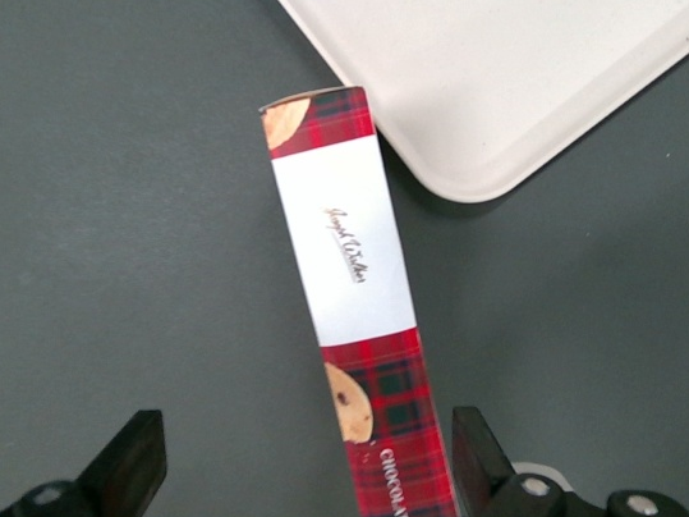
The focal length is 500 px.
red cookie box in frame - Yes.
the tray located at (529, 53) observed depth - 24.6 centimetres.
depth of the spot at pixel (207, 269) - 26.6 centimetres.
